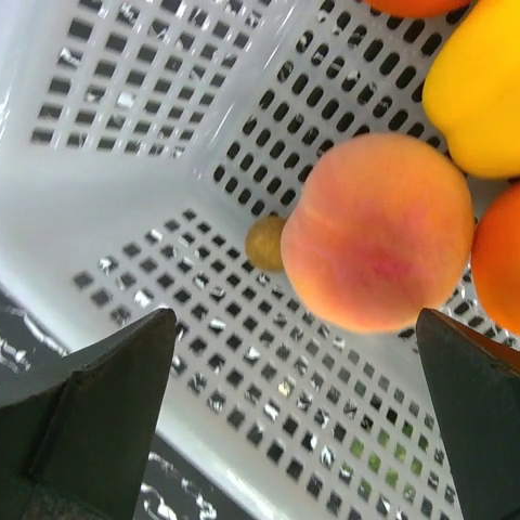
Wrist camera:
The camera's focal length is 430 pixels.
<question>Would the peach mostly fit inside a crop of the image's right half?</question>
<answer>yes</answer>
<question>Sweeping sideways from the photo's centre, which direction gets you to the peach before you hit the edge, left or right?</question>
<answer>right</answer>
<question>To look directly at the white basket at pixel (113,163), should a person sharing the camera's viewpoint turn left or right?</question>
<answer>left</answer>
